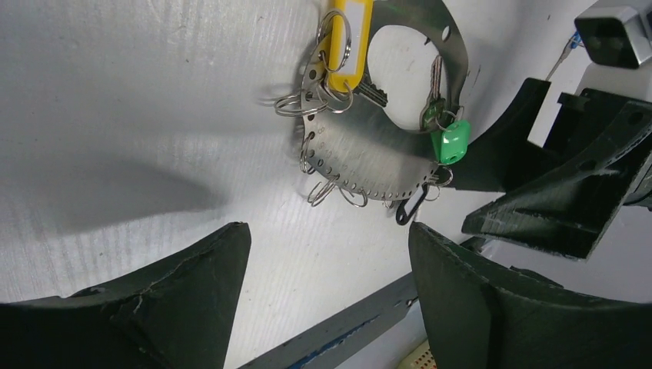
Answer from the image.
### Would the green tag near 449,141 be on the right or left hand side of a person looking over the camera's shoulder?
right

### Split the photo with one vertical cut so the yellow-tagged key near 351,73 and the green tag near 449,141 land in different parts: is the yellow-tagged key near 351,73 in the right or left part?
left

### Suppose scene points in front of the lens get negative z values. Which object's z is the minimum of the two, the green tag near 449,141 or the yellow-tagged key near 351,73?
the green tag

### If the green tag near 449,141 were picked up and set down right beside the yellow-tagged key near 351,73, would it have moved mostly toward the camera or away from the camera?
toward the camera

### Reading the image from its top edge downward, does the green tag near 449,141 come after the yellow-tagged key near 351,73?
yes

